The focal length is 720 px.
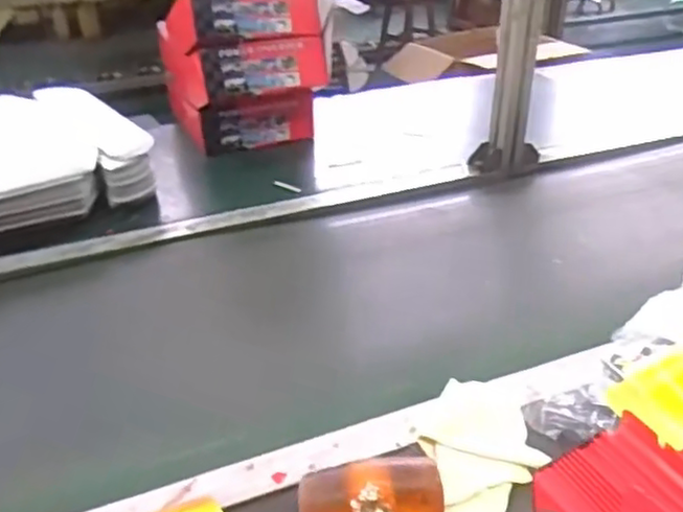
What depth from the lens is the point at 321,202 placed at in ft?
3.292

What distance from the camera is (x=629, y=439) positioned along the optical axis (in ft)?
1.377

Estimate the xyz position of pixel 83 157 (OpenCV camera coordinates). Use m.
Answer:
(-0.424, -0.162, 1.179)

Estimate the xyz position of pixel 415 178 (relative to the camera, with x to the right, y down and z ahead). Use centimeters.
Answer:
(10.8, -11.4, 105.0)

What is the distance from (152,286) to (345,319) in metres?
0.250

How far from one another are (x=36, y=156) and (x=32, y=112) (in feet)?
0.255

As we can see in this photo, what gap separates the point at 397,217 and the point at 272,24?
0.331 m

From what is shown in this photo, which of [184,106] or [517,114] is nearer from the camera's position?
[517,114]

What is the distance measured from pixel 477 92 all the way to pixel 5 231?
2.452 feet

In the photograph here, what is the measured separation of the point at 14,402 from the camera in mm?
1124

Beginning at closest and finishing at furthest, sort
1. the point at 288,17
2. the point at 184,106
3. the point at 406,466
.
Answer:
the point at 406,466 → the point at 288,17 → the point at 184,106

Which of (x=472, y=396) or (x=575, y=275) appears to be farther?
(x=575, y=275)

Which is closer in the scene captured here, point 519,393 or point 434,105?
point 519,393

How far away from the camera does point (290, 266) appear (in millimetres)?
944

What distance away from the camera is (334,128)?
46.13 inches

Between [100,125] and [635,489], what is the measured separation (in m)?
0.991

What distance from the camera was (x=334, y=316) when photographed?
932mm

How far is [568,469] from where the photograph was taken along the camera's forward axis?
0.413m

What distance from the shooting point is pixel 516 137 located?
1.047m

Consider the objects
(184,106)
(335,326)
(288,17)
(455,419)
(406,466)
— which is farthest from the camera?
(184,106)

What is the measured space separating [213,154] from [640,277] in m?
0.648

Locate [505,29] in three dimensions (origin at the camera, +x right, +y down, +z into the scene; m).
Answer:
(0.220, -0.303, 0.962)

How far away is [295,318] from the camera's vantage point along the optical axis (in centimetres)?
93.2
